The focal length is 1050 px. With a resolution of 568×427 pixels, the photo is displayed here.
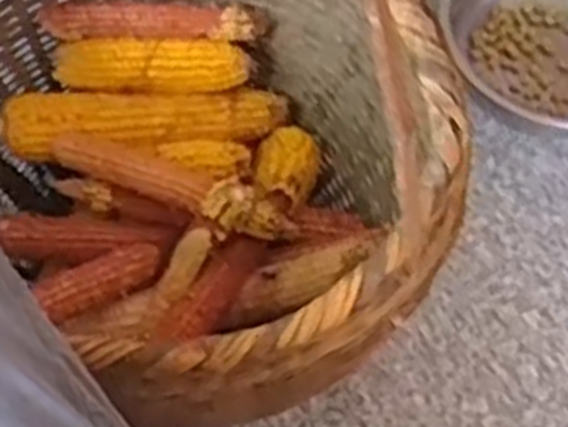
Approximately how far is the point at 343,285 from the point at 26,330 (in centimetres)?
19.6

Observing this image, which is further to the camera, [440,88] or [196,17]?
[196,17]

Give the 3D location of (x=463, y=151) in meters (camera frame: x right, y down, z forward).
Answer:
(0.109, -0.038, 0.652)

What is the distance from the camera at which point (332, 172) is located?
907 millimetres

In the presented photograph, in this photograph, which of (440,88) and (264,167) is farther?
(264,167)

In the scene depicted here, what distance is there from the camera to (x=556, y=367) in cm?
91.4

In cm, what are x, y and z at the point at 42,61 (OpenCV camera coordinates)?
(-20.5, -13.0, 87.4)

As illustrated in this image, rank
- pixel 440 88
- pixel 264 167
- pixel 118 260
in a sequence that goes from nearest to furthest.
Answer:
pixel 440 88 < pixel 118 260 < pixel 264 167

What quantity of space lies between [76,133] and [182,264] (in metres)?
0.17

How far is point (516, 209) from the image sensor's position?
0.97 meters

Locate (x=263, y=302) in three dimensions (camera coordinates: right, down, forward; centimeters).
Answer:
(-1.6, 6.6, 77.6)

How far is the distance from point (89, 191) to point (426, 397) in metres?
0.33

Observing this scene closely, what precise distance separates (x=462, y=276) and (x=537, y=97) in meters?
0.20

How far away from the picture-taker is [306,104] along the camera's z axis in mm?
909

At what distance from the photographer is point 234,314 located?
77.3cm

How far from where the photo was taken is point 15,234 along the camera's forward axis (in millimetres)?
815

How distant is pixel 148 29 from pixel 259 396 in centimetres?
36.5

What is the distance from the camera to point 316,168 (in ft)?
2.94

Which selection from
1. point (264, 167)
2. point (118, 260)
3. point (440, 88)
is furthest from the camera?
point (264, 167)

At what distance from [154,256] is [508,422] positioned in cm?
33.0

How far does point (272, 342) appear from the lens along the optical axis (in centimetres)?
58.6

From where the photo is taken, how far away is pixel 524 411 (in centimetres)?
89.7
